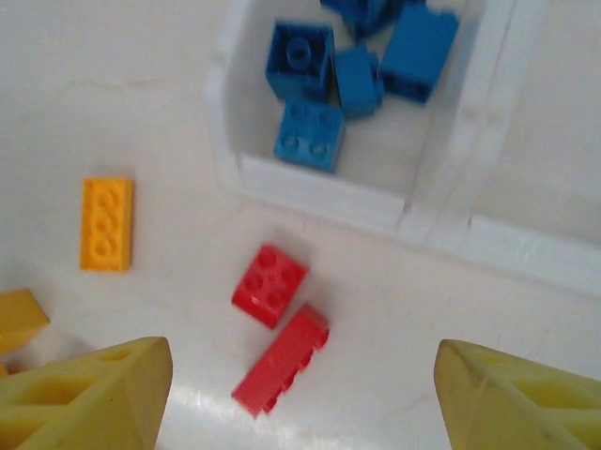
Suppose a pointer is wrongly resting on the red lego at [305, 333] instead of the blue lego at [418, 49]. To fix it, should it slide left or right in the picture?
Right.

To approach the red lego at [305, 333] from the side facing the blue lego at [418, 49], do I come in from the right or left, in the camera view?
Right.

